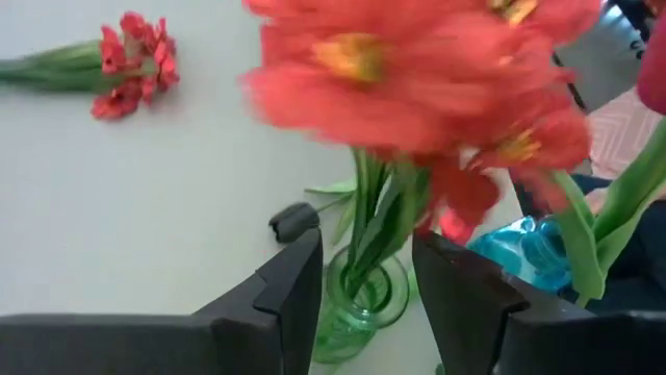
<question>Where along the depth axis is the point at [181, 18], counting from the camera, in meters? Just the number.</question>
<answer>0.443</answer>
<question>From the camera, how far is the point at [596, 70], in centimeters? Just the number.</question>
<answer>255.0</answer>
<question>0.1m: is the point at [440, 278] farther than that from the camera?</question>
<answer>no</answer>
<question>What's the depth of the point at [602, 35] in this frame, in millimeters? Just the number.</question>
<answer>2901</answer>
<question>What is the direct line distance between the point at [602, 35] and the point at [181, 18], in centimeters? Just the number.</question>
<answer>369.2</answer>
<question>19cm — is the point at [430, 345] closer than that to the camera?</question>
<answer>no</answer>
